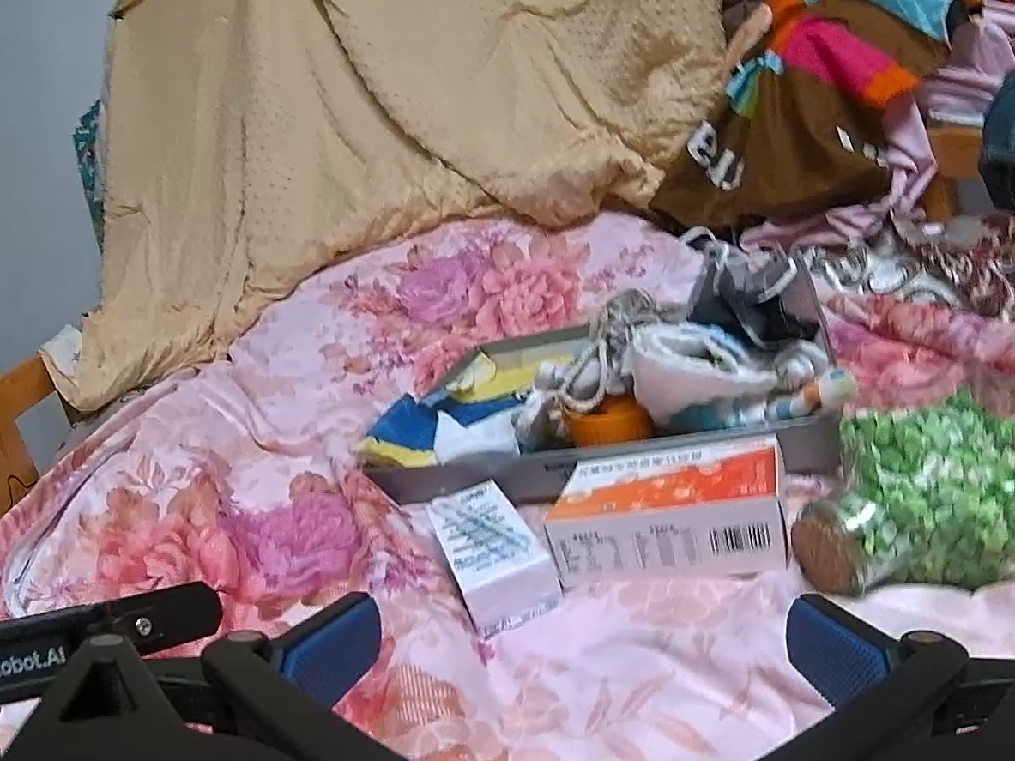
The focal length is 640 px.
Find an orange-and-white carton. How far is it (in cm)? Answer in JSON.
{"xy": [692, 509], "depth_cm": 31.2}
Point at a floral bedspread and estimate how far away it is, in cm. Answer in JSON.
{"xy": [301, 532], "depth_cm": 42.1}
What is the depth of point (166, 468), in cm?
42.2
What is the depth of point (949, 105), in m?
0.544
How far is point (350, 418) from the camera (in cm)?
56.5
